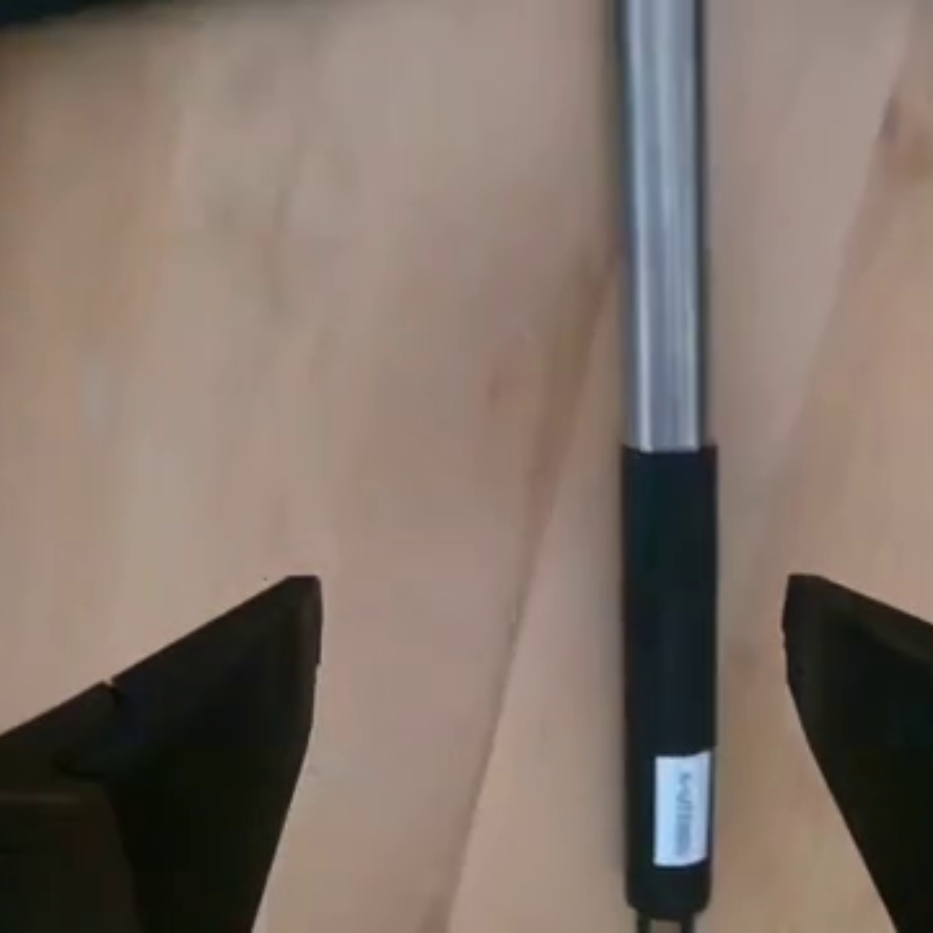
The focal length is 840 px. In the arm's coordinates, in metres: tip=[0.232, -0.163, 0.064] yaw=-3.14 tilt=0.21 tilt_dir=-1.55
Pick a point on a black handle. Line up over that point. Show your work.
Black handle: at (667, 480)
Spot straight below the gripper: (528, 509)
Error right in the picture ~ 0.028 m
Error up in the picture ~ 0.009 m
Picture right, in the arm's axes = (cos(yaw), sin(yaw)) = (cos(-3.14), sin(-3.14)) = (-1.000, -0.002)
Picture up, in the arm's axes = (-sin(yaw), cos(yaw)) = (0.002, -1.000)
Move = error right * picture right + error up * picture up = 0.028 * (-1.000, -0.002) + 0.009 * (0.002, -1.000) = (-0.028, -0.009) m
Goal = tip + move = (0.232, -0.163) + (-0.028, -0.009) = (0.204, -0.172) m
Length of the move = sqrt((-0.028)**2 + (-0.009)**2) = 0.029 m
Lined up already (within 0.02 m)? 0.029 >= 0.02, so no
